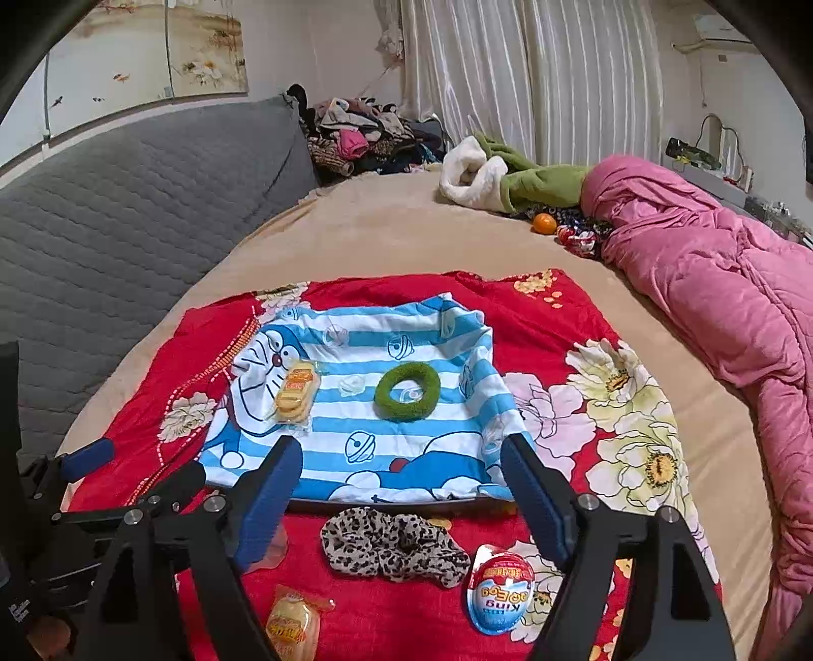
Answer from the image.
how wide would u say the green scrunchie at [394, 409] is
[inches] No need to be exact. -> The true width of the green scrunchie at [394, 409] is 3 inches.
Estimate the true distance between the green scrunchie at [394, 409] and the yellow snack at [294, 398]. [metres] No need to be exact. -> Between the green scrunchie at [394, 409] and the yellow snack at [294, 398], the distance is 0.12 metres.
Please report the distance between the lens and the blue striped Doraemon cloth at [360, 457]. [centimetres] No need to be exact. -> The blue striped Doraemon cloth at [360, 457] lies at roughly 31 centimetres from the camera.
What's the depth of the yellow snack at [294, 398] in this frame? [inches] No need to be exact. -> The z-distance from the camera to the yellow snack at [294, 398] is 13 inches.
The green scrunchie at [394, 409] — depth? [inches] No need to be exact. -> The green scrunchie at [394, 409] appears at a camera distance of 13 inches.
